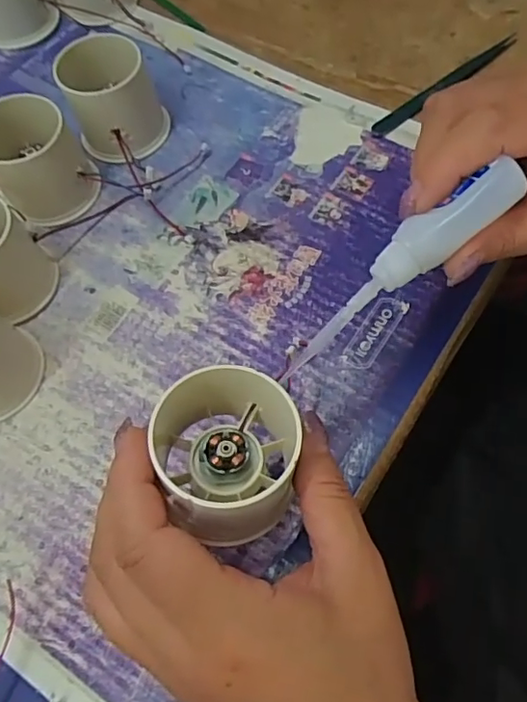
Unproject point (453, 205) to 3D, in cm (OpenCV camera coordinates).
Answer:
(7.2, -5.5, 20.6)

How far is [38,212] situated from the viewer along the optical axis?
0.34m

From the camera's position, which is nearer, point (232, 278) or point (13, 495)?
point (13, 495)

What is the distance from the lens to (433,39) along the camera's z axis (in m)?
0.39

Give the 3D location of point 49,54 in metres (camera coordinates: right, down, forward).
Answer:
(-0.151, -0.211, 0.416)

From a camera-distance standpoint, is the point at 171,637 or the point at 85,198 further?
the point at 85,198

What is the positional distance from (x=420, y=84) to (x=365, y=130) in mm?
54

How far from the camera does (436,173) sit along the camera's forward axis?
0.20m

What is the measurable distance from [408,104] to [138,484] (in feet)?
0.98

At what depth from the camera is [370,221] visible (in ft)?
1.07

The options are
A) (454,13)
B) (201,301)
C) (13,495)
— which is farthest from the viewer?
(454,13)

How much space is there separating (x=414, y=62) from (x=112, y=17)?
0.21 meters

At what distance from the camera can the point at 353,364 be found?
28.7 centimetres

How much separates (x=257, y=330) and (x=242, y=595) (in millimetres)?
157

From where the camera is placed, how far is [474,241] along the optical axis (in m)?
0.21

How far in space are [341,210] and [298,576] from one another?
21.6 centimetres

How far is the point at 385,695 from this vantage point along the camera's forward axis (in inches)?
6.89

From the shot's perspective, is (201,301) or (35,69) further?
(35,69)

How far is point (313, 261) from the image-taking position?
0.32m

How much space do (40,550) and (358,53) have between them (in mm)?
365

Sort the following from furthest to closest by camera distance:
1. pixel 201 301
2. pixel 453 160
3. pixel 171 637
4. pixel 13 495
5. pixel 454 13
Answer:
pixel 454 13
pixel 201 301
pixel 13 495
pixel 453 160
pixel 171 637

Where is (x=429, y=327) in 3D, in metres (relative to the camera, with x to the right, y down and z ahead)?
(0.088, -0.012, 0.289)

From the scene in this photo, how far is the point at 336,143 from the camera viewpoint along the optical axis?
353mm
